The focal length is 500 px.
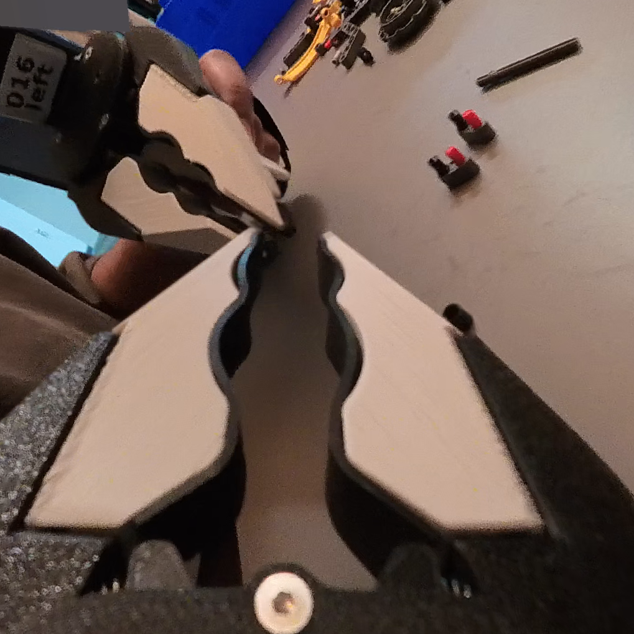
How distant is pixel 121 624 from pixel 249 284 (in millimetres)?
76

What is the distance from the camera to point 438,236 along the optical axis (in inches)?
8.21

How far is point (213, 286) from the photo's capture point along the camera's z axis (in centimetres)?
10.8

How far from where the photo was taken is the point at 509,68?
215 millimetres

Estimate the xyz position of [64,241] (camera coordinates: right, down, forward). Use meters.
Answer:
(-2.209, -0.669, 4.220)

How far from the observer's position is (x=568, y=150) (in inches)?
7.10

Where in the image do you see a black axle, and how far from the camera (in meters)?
(529,64), 0.210 meters

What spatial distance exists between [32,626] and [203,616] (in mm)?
18

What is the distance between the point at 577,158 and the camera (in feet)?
0.576

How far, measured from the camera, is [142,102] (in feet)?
0.667

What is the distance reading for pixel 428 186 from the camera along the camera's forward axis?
228 millimetres

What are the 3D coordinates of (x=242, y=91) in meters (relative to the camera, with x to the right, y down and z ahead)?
(-0.037, -0.111, 0.236)

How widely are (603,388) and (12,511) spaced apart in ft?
0.449

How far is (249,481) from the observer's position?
0.749ft
